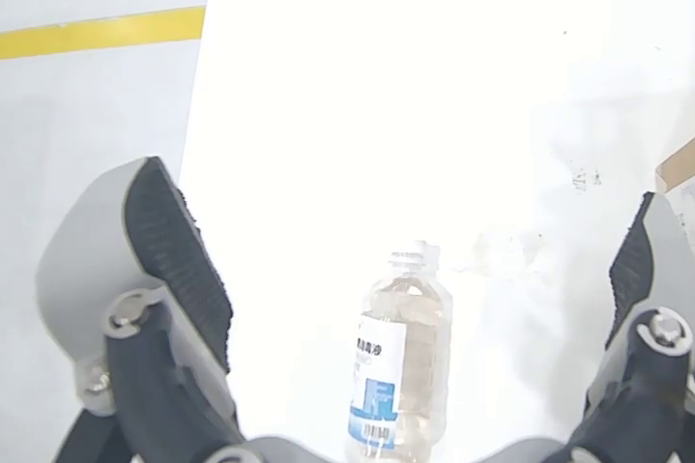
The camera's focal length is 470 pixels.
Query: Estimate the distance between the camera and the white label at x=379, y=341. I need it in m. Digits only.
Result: 0.352
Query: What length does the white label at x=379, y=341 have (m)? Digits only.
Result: 0.091
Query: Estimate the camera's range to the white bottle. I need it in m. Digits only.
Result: 0.338
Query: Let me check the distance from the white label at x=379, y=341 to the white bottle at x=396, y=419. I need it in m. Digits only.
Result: 0.057
